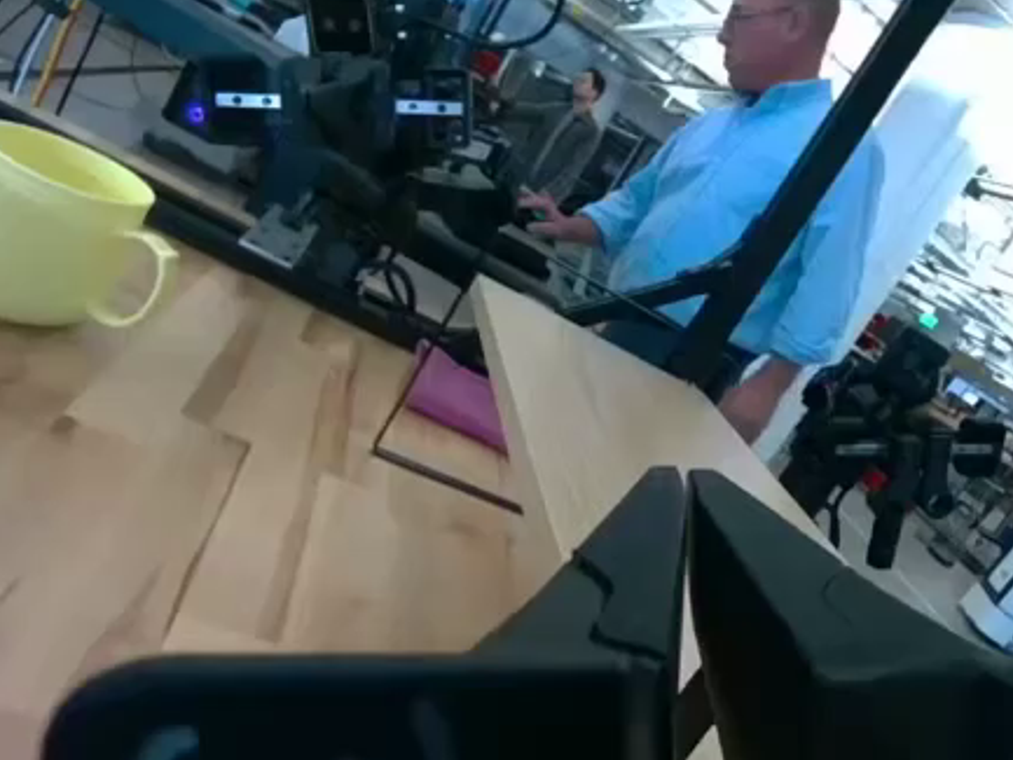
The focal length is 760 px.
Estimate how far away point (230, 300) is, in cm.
61.2
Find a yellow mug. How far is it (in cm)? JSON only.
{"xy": [45, 211], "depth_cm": 39.0}
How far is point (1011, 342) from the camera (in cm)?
422.9
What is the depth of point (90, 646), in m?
0.276
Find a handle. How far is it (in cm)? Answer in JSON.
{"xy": [134, 235], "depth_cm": 43.7}
